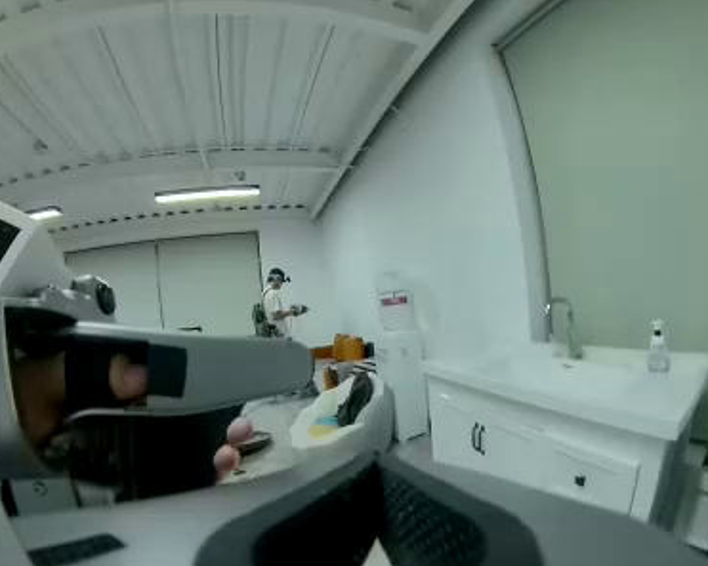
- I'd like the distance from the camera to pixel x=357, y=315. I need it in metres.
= 3.3
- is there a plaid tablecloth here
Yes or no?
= no
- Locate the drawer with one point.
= x=586, y=479
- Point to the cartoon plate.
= no cartoon plate in view
